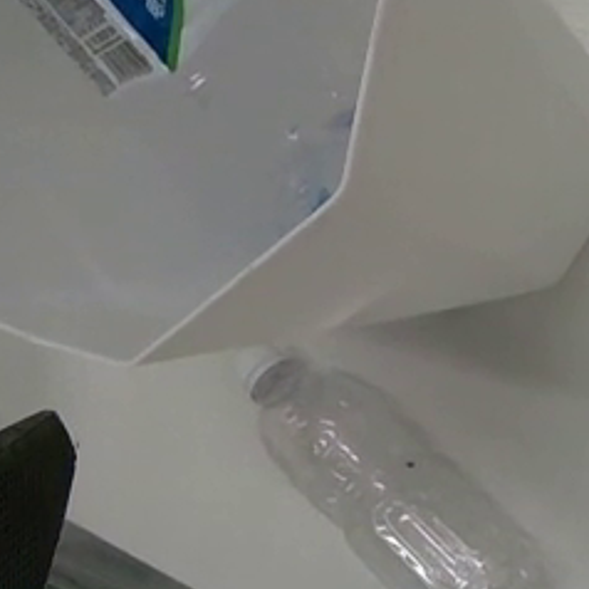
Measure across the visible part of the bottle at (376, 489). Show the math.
True size: about 6.9 cm
Edges: (340, 526), (426, 440)
Size in pixels = sqrt((426 - 340)^2 + (526 - 440)^2) = 122 px
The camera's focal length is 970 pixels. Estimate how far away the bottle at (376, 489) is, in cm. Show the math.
Depth = focal length * true size / size in pixels = 970 * 6.9 / 122 = 54.9 cm
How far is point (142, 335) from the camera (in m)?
0.310
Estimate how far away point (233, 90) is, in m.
0.348
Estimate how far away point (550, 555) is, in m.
0.512
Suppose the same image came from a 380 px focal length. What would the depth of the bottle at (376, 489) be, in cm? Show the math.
Depth = focal length * true size / size in pixels = 380 * 6.9 / 122 = 21.5 cm
